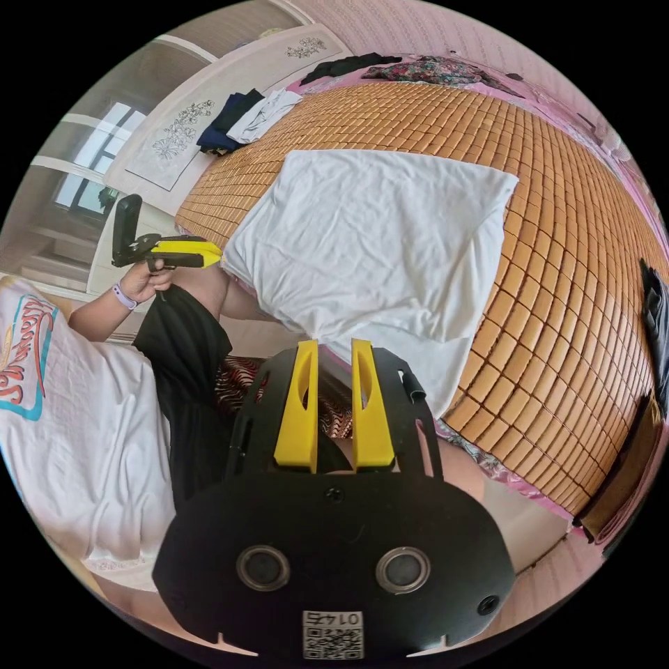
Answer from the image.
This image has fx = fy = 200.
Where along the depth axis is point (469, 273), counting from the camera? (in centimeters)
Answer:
16 centimeters
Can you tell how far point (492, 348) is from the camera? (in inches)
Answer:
6 inches
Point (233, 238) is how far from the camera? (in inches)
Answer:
14 inches
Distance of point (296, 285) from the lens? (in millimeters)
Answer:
266 millimeters
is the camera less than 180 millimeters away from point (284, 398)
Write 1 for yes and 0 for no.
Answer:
1
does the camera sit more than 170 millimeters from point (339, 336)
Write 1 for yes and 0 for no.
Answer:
1
